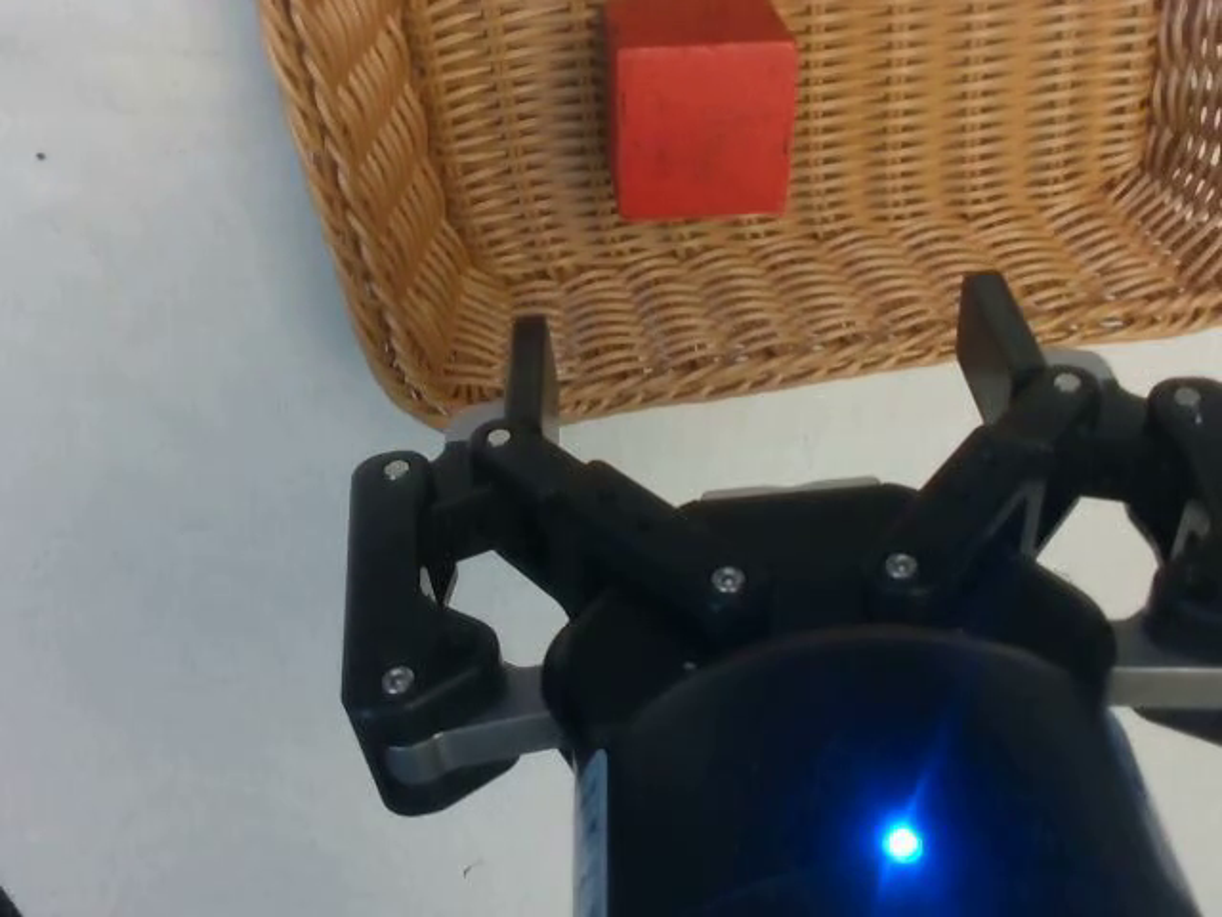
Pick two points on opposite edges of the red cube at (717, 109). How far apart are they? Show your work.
True size: about 5.2 cm
Edge pixels: (610, 109), (795, 109)
Apparent size = 795 - 610 = 185 px
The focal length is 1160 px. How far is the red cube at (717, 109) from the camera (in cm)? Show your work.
Depth = focal length * true size / apparent size = 1160 * 5.2 / 185 = 32.6 cm
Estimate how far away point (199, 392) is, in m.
0.44
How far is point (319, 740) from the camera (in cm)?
55.6
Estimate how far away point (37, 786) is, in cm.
55.8
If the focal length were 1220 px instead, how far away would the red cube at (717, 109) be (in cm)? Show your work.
Depth = focal length * true size / apparent size = 1220 * 5.2 / 185 = 34.3 cm
